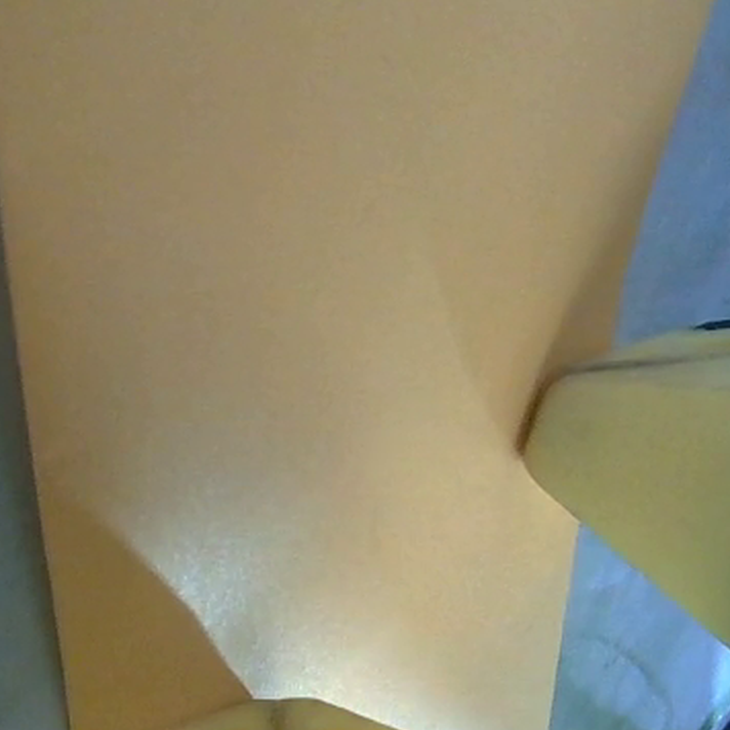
### What's the left-right separation from the fingertips to the paper at column 308, row 314? Report lengths in centimetres.
Estimate: 0.3 cm to the right.

### In the wrist camera, up or down from the end effector centerline, how far is the paper at column 308, row 314? Report lengths in centimetres.
Go 4.6 cm up.

